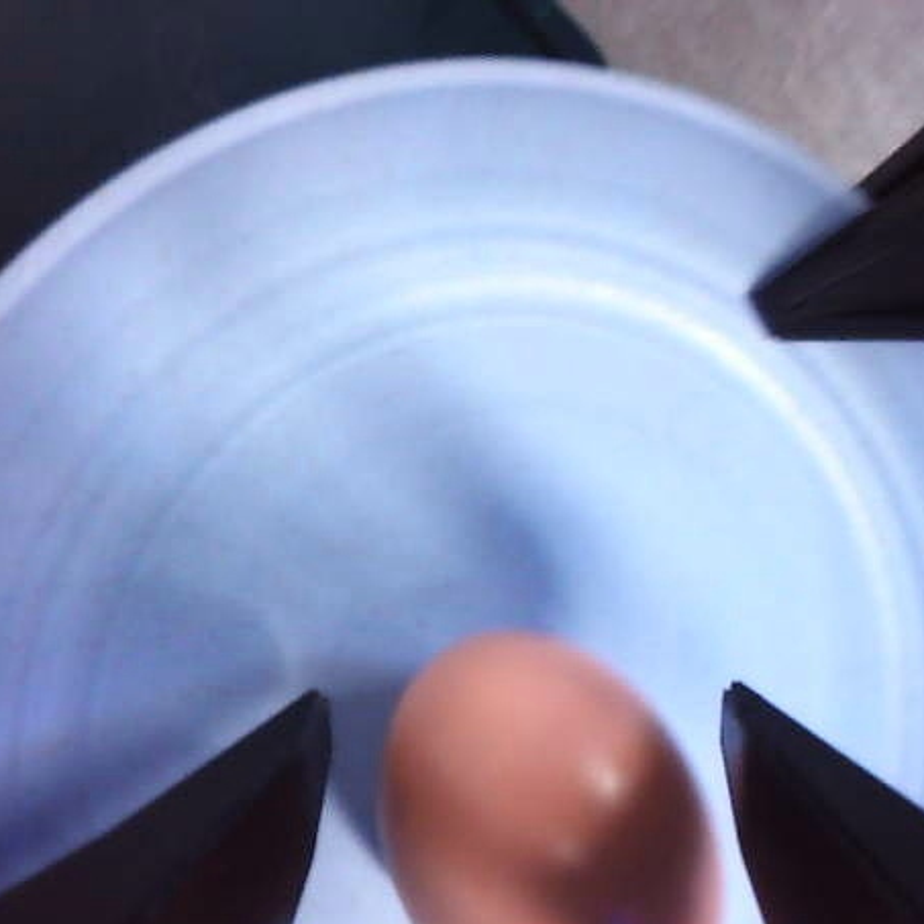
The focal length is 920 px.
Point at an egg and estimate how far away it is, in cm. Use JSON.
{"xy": [547, 841], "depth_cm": 11.2}
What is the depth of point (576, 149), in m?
0.14
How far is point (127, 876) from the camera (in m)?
0.08
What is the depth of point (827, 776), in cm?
9.8
